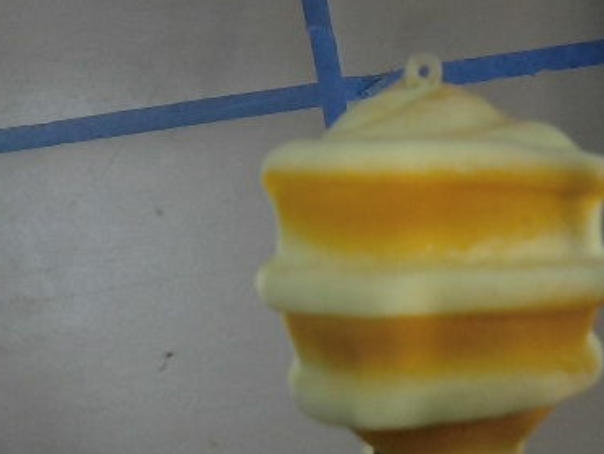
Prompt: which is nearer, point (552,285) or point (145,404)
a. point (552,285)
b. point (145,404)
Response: a. point (552,285)

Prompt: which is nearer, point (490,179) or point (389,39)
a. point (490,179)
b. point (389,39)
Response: a. point (490,179)

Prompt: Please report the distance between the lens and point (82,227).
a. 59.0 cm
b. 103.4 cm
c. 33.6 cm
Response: c. 33.6 cm

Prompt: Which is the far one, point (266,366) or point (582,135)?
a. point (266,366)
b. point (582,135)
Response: a. point (266,366)

